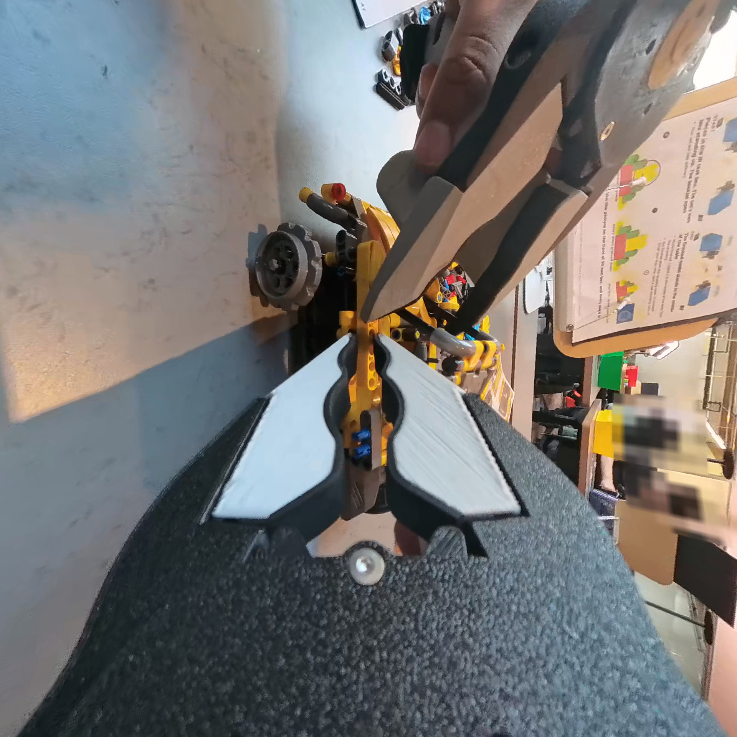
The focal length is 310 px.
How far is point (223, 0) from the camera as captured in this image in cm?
13.6

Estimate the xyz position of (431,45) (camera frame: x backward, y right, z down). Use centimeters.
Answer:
(-15.1, 3.1, -15.7)

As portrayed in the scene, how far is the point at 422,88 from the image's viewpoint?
0.15 m

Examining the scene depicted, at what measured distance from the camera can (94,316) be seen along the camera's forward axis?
11.1 centimetres

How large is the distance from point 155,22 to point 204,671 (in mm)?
199

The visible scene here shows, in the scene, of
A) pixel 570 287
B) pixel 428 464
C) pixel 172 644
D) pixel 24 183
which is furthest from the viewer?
pixel 570 287

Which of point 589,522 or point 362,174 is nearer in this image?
point 589,522

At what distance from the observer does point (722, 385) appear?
477.5 centimetres

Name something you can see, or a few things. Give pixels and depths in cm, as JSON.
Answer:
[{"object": "yellow beam", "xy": [365, 375], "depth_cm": 15.3}, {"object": "instruction board", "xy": [658, 223], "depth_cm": 43.0}]

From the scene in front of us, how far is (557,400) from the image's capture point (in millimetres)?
4162

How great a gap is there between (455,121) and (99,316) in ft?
0.50

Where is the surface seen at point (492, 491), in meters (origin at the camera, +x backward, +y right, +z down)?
(-0.068, 0.027, 0.027)

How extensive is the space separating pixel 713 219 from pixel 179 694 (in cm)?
67.1

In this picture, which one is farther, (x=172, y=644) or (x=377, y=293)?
(x=377, y=293)

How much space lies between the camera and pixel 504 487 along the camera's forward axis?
69mm

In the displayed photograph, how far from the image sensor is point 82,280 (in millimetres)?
108

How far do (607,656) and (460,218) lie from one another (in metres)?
0.12

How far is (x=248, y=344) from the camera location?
15.8 cm
